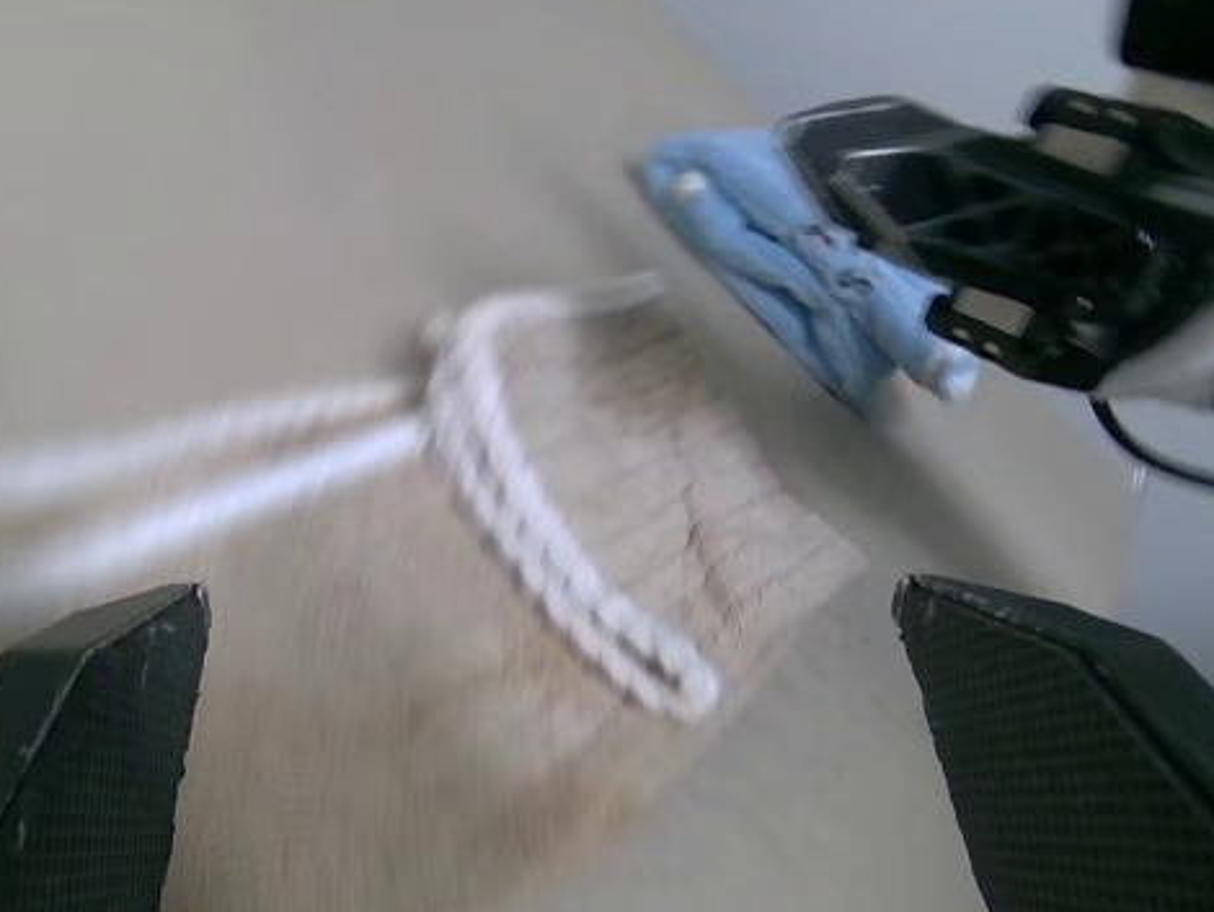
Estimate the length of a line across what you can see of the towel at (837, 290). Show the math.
Real span ≈ 16.5 cm
Edge pixels: (683, 137), (945, 398)
Apparent span = sqrt((945 - 683)^2 + (398 - 137)^2) = 370 px
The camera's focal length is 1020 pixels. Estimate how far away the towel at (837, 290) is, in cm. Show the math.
Depth = focal length * real span / apparent span = 1020 * 16.5 / 370 = 45.5 cm
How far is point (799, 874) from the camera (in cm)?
24.0
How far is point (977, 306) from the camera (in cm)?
23.8
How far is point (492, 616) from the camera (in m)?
0.228
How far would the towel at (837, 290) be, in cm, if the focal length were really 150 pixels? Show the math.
Depth = focal length * real span / apparent span = 150 * 16.5 / 370 = 6.7 cm
